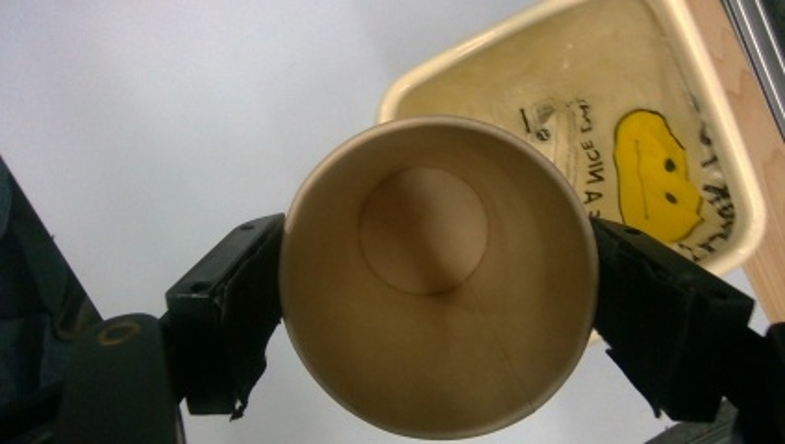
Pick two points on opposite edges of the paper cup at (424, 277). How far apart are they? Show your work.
Physical size: about 6.7 cm
Opposite edges: (282, 277), (597, 277)
Apparent size = 597 - 282 = 315 px
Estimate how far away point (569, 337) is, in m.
0.088
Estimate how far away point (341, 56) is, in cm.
32.4
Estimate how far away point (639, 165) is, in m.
0.259
